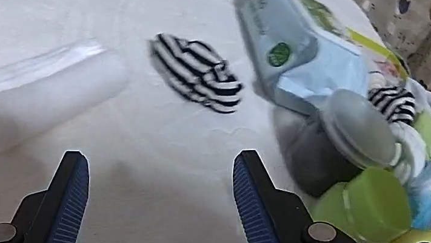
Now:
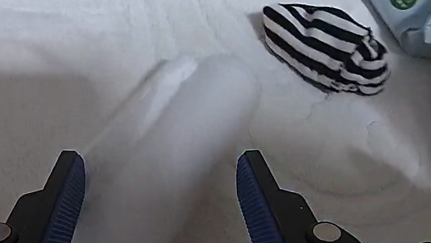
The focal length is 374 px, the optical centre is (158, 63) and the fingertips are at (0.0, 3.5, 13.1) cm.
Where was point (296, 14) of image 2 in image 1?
[178, 43]
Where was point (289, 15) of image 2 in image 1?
[172, 43]
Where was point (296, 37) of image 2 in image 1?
[171, 58]
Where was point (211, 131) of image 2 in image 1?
[82, 91]
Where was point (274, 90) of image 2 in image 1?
[144, 85]
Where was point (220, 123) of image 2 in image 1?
[90, 88]
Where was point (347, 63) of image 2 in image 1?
[200, 80]
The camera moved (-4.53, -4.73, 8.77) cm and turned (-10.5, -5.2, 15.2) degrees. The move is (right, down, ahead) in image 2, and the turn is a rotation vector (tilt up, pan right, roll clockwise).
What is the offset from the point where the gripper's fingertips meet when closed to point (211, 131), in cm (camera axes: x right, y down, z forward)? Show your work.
Match in image 1: (82, 91)
Lens distortion: small
With the camera's turn undone = (82, 91) rotated by (10.5, 5.2, -15.2) degrees = (117, 37)
Disparity in x = 117 − 211 = -94 px
Pixels from centre = 117 − 158 = -41 px
Depth = (focal length × move right − pixels from centre × move ahead) ÷ disparity = (374 × (-4.53) − (-41) × 8.77) ÷ (-94) = (-1694.22 − (-359.57)) ÷ (-94) = -1334.65 ÷ (-94) = 14.2 cm
Right of the camera = (x − centre x) × depth ÷ focal length = (211 − 158) × 14.2 ÷ 374 = 2.0 cm
Down from the camera = (y − centre y) × depth ÷ focal length = (131 − 63) × 14.2 ÷ 374 = 2.6 cm
Offset = (right, down, depth) − fingertips = (2.0, 2.6, 14.2) − (0.0, 3.5, 13.1) = (2.0, -0.9, 1.1) cm
Between the fingers? maybe
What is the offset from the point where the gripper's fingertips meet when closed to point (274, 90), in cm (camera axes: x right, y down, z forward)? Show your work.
Match in image 1: (144, 85)
Lens distortion: small
With the camera's turn undone = (144, 85) rotated by (10.5, 5.2, -15.2) degrees = (175, 15)
Disparity in x = 175 − 274 = -99 px
Pixels from centre = 175 − 158 = 17 px
Depth = (focal length × move right − pixels from centre × move ahead) ÷ disparity = (374 × (-4.53) − 17 × 8.77) ÷ (-99) = (-1694.22 − 149.09) ÷ (-99) = -1843.31 ÷ (-99) = 18.6 cm
Right of the camera ≈ 6.0 cm
Down from the camera ≈ 1.4 cm
Offset = (right, down, depth) − fingertips = (6.0, 1.4, 18.6) − (0.0, 3.5, 13.1) = (6.0, -2.1, 5.5) cm
Between the fingers? no
